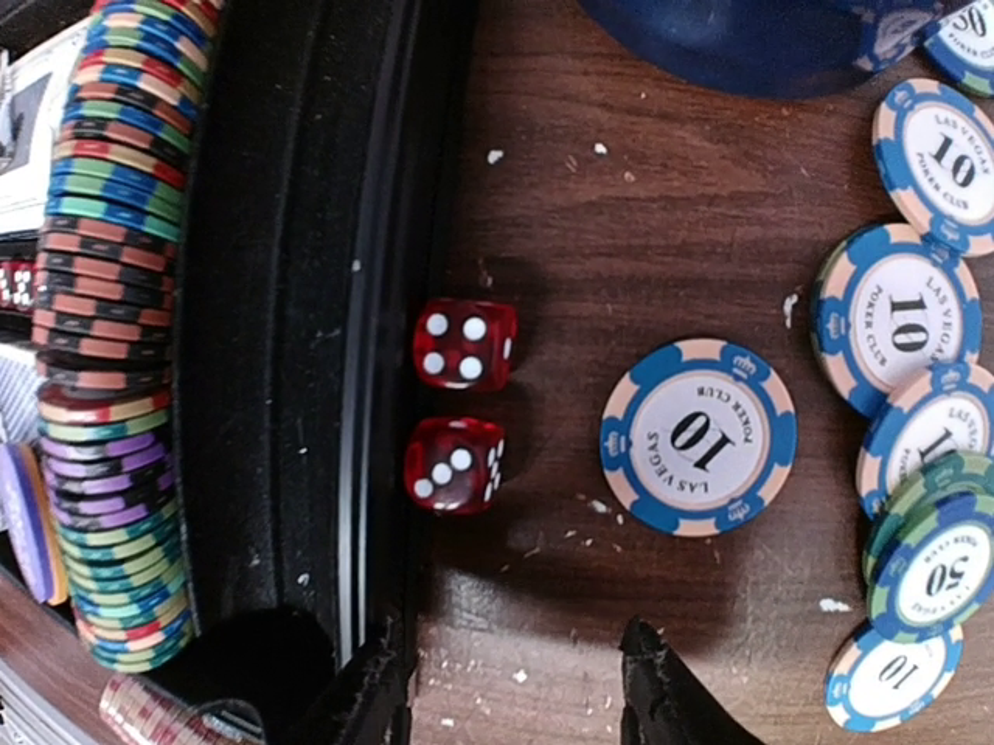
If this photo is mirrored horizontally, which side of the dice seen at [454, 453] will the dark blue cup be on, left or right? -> left
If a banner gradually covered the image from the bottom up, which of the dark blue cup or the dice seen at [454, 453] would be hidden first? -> the dice
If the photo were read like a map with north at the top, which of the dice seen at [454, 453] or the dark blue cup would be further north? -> the dark blue cup
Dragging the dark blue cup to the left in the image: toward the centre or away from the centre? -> toward the centre
